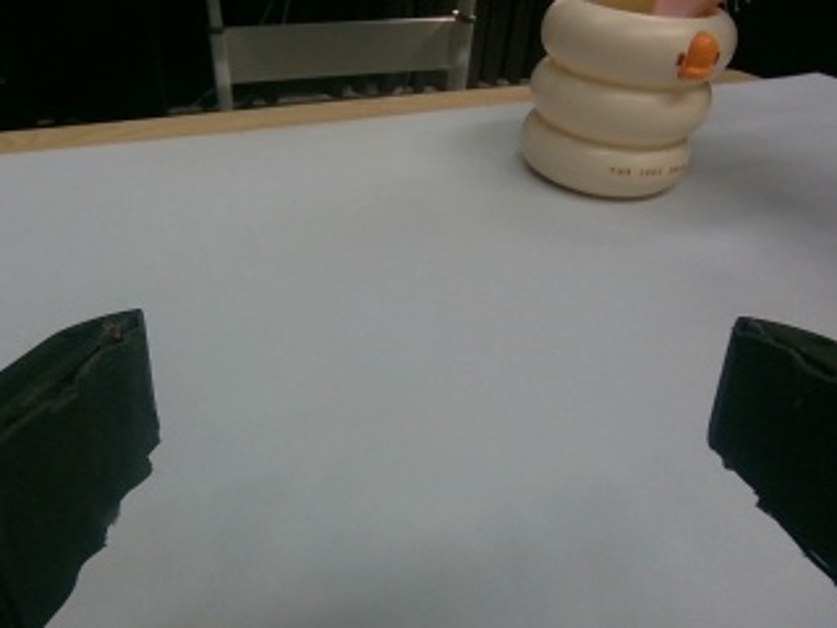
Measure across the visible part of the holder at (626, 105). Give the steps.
Physical size: about 9.7 cm
Opposite edges: (532, 76), (707, 108)
Apparent size = sqrt((707 - 532)^2 + (108 - 76)^2) = 178 px
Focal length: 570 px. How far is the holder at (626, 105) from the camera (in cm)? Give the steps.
Distance from the camera = focal length * physical size / apparent size = 570 * 9.7 / 178 = 31.1 cm
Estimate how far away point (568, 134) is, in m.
0.327
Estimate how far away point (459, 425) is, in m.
0.199
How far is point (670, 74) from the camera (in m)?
0.287
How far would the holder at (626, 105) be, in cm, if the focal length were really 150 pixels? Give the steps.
Distance from the camera = focal length * physical size / apparent size = 150 * 9.7 / 178 = 8.2 cm
